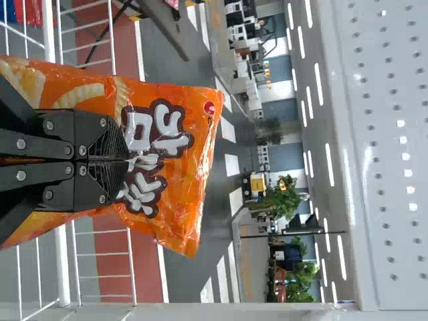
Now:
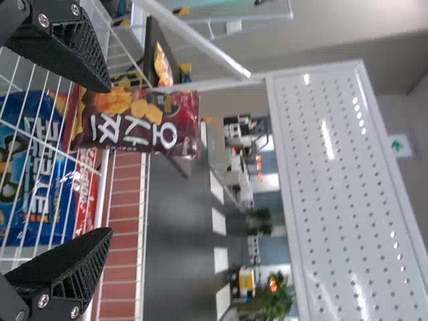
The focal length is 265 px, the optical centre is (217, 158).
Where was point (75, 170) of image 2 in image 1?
out of view
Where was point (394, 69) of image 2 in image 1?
out of view
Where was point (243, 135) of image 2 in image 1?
[248, 37]
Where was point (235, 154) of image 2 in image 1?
[240, 59]
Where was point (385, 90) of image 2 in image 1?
out of view
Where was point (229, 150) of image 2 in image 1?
[234, 54]
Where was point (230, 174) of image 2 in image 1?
[237, 81]
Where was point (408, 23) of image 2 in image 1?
out of view
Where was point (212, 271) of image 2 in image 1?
[224, 175]
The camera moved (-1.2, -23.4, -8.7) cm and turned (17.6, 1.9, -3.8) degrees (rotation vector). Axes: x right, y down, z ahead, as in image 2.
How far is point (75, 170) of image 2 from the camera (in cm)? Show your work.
In image 1: out of view, so can't triangulate
Depth by eye ≈ 48.1 cm
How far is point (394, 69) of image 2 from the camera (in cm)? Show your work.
In image 1: out of view, so can't triangulate
Depth by eye ≈ 207.7 cm
